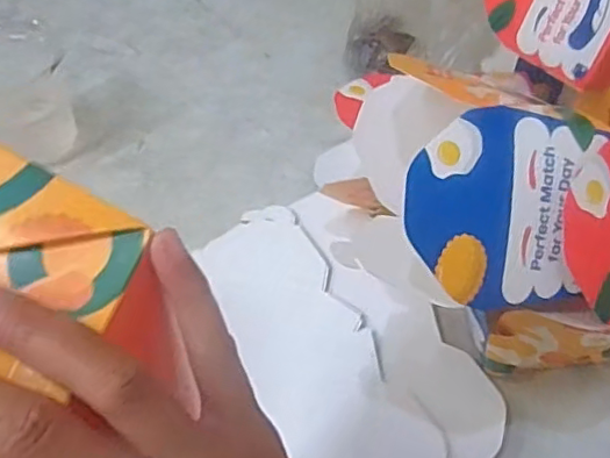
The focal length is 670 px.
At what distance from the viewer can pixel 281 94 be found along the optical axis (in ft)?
2.15

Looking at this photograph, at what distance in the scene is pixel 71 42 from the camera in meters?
0.72

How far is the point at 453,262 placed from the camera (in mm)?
302

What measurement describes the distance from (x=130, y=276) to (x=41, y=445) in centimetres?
4.5

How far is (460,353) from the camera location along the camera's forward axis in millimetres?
477

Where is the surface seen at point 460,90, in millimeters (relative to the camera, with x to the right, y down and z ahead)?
(82, -73, 338)

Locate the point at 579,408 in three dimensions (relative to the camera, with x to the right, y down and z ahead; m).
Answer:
(0.192, 0.124, 0.462)

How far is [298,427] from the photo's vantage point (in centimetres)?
45.4

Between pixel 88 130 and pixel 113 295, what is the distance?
1.598ft

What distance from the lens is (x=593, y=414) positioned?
460 mm

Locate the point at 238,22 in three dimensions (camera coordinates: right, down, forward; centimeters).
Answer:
(-7.1, -23.0, 74.2)

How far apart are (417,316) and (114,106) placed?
359 mm

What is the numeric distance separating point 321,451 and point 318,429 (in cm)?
1.4

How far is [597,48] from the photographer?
0.40 metres

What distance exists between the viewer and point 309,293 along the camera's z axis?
0.51 m

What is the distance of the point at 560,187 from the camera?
0.32 m

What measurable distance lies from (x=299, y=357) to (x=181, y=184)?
20.8 centimetres
